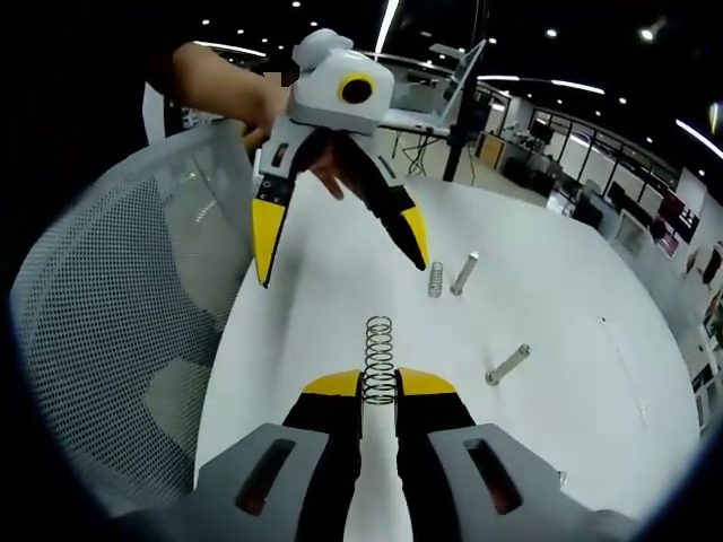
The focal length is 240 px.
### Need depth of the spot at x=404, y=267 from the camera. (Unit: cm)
30.8 cm

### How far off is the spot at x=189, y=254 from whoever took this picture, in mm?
196 mm

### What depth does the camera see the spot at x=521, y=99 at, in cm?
397.5 cm

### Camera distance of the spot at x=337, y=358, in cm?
19.7 cm

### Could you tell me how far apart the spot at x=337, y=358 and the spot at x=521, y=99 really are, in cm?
679.9 cm

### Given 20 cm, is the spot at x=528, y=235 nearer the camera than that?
No

